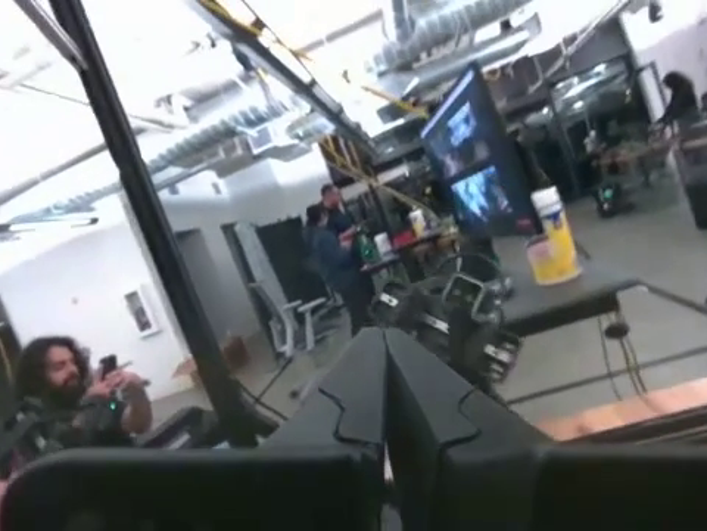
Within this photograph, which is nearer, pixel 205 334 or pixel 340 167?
pixel 205 334

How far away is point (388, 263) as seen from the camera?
3924 mm

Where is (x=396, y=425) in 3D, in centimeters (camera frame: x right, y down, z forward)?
(0.8, 2.8, 8.4)

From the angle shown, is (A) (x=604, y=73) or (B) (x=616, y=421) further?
(A) (x=604, y=73)

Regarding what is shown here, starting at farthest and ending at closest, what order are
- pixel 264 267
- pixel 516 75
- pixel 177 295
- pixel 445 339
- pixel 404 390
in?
pixel 516 75
pixel 264 267
pixel 177 295
pixel 445 339
pixel 404 390

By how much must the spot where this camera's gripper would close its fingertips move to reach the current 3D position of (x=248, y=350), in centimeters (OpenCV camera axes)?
(-106.7, 83.2, 465.6)

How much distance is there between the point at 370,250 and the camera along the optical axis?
3.99 metres

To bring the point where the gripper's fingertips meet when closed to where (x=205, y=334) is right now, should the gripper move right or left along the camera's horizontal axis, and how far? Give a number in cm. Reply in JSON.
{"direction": "left", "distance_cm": 23.4}

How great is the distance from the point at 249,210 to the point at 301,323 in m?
1.39

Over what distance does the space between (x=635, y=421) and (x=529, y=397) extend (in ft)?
6.98

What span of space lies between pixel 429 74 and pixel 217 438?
4947 mm

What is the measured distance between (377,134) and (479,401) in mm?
4974

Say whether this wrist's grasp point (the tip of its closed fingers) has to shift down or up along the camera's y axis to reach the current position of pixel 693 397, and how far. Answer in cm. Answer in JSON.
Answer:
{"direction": "down", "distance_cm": 18.3}

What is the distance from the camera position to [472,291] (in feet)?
1.95

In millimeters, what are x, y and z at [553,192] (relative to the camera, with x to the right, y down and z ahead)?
(447, -163, 1087)

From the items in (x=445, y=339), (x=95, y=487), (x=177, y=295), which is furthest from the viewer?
(x=177, y=295)

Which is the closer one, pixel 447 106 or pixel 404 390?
pixel 404 390

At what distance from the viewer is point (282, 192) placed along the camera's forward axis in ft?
15.76

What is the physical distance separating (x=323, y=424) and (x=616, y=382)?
2922 mm

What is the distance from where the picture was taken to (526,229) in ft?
3.24

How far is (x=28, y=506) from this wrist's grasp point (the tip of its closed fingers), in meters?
0.08

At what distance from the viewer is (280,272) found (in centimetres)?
461.2

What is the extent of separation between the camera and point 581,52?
16.479ft

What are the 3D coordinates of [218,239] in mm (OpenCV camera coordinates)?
(-1348, -256, 4735)

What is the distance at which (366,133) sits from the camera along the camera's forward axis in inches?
190.33

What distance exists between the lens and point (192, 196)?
186.29 inches

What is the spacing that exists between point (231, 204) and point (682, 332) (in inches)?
150.51
